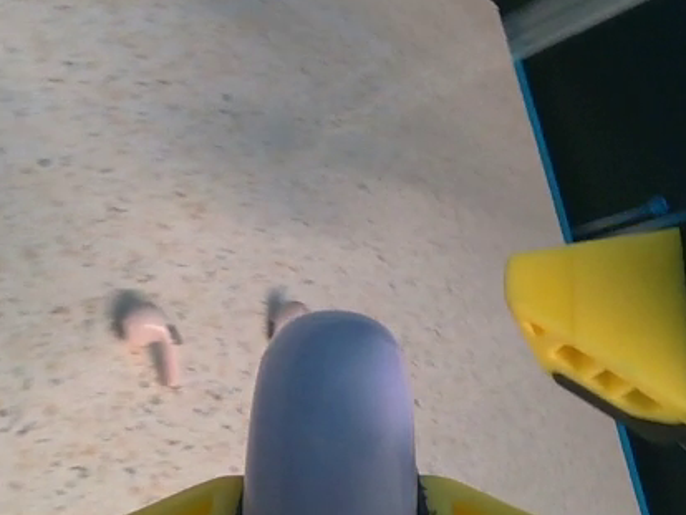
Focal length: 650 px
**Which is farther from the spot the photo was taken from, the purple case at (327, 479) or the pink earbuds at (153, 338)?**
pink earbuds

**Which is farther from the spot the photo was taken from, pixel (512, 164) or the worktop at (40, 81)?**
pixel (512, 164)

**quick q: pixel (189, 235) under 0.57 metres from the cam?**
Yes

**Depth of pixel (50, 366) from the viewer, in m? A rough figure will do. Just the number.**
0.20

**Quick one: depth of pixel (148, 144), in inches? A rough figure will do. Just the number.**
10

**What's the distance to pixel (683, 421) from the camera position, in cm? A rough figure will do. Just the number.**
18

